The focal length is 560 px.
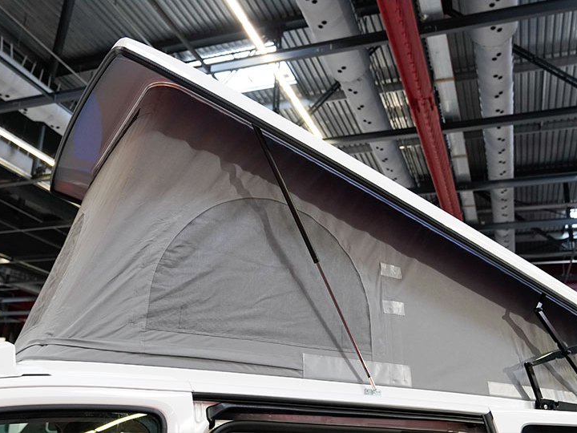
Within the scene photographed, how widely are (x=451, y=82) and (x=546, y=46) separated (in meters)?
1.44

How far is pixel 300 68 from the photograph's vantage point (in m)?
6.37

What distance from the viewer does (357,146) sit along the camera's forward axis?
8090 millimetres

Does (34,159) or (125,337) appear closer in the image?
(125,337)

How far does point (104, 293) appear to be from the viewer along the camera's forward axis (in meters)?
1.31

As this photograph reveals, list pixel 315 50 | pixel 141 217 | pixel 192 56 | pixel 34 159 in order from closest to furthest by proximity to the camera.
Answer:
pixel 141 217 < pixel 315 50 < pixel 192 56 < pixel 34 159

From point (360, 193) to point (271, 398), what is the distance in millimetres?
774

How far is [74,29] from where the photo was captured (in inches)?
239

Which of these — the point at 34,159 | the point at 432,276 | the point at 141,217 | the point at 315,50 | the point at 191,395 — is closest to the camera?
the point at 191,395

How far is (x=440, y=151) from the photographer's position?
5.89 m

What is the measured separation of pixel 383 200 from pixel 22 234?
39.4 feet

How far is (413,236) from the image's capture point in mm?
1892

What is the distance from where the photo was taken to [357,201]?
181 centimetres

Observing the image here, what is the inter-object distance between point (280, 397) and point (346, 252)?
0.58 m

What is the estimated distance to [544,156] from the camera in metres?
8.54

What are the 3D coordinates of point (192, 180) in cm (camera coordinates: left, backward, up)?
(26, -152, 10)

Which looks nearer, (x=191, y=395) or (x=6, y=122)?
(x=191, y=395)

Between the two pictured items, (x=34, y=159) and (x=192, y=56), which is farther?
(x=34, y=159)

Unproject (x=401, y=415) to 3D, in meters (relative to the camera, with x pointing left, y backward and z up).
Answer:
(-0.29, -1.45, -0.52)

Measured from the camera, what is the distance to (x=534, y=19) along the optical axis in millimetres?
5696

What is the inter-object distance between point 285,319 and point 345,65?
3.88 metres

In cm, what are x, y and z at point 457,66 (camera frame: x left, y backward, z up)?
(-194, -648, 173)

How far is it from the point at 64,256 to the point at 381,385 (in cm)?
100
